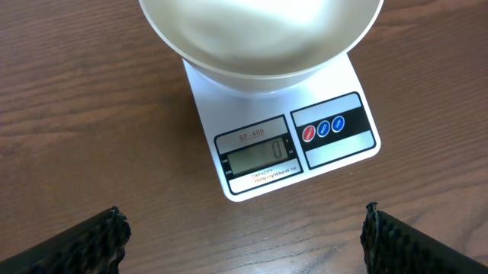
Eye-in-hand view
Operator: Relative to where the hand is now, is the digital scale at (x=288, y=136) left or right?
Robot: Pretty sure it's right.
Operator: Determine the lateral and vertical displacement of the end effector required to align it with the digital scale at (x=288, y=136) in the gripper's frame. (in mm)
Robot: Move 39 mm right and 26 mm down.
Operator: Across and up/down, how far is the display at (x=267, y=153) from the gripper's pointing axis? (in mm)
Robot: Move the gripper 20 mm right and 38 mm down.
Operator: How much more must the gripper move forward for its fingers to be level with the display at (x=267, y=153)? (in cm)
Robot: Around 12.2 cm to go.
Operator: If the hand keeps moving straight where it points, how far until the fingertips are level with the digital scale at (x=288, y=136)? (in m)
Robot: 0.131 m ahead.
